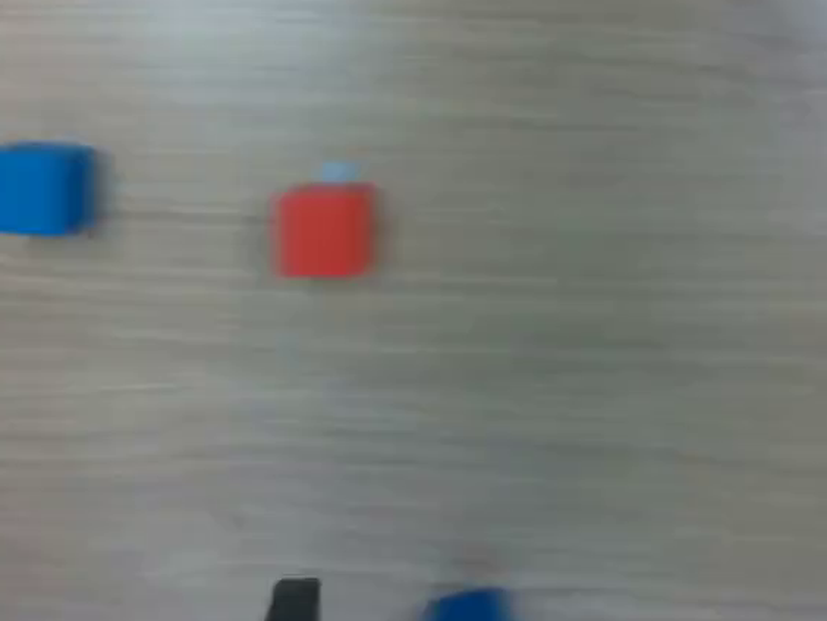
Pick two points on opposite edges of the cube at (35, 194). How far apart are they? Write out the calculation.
Actual size ≈ 2.9 cm
Endpoints: (35, 143), (35, 235)
Size in pixels = 235 − 143 = 92 px
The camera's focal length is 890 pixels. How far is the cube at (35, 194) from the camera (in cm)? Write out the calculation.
Depth = focal length × actual size ÷ size in pixels = 890 × 2.9 ÷ 92 = 28.1 cm
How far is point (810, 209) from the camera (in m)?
0.275
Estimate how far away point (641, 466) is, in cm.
30.1
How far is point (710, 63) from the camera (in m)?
0.268
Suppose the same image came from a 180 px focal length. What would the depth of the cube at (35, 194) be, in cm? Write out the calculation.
Depth = focal length × actual size ÷ size in pixels = 180 × 2.9 ÷ 92 = 5.7 cm
